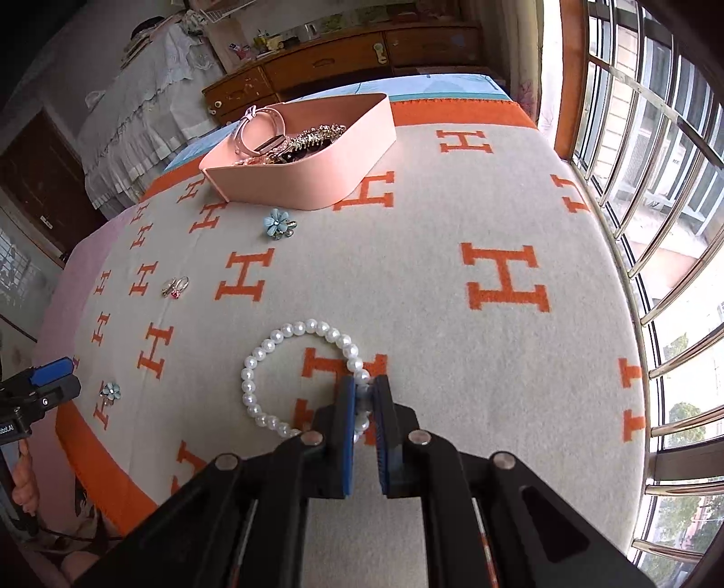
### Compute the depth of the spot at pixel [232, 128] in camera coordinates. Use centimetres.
40.6 centimetres

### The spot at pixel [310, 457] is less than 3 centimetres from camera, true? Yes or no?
no

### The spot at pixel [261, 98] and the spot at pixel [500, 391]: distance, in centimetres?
131.9 centimetres

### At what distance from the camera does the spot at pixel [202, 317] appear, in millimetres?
183 millimetres

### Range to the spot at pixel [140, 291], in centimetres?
23.2 centimetres

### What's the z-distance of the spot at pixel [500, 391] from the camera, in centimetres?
11.3 centimetres

